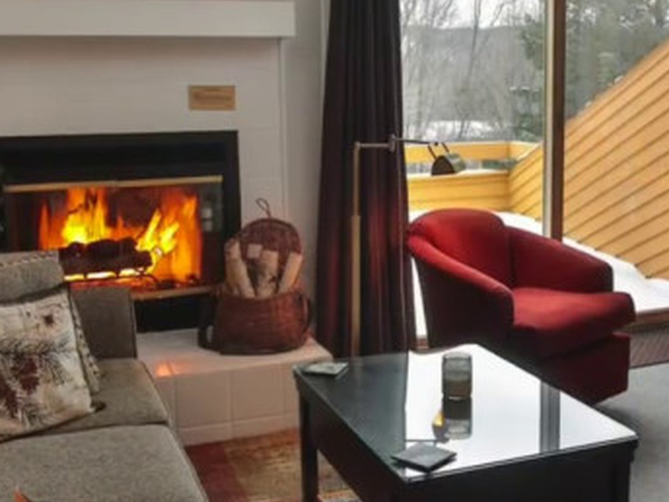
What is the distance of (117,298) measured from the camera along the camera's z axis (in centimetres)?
309

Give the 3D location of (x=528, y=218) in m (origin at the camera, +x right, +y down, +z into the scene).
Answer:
(1.01, -0.17, 4.61)

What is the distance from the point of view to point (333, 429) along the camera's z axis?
2.49 meters

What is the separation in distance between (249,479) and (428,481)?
1219 mm

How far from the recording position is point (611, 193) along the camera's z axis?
4.69 metres

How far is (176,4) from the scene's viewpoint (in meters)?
3.43

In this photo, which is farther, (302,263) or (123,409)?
(302,263)

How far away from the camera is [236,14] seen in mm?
3508

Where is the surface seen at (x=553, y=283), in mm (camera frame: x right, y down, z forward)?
(955, 138, 3876)

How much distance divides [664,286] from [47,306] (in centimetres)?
352

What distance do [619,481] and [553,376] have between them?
1.21 m

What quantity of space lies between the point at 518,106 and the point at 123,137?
193 cm

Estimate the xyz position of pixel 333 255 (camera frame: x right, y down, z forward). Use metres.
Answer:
(0.00, 0.02, 3.93)

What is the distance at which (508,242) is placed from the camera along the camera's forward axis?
4.02m

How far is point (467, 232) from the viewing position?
3935mm

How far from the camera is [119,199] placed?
3815 mm

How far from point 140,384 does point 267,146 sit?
1393 millimetres

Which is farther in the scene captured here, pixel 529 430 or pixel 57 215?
pixel 57 215

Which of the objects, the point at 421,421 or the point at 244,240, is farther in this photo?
the point at 244,240

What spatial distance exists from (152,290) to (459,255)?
51.0 inches

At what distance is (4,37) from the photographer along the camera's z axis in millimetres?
3470
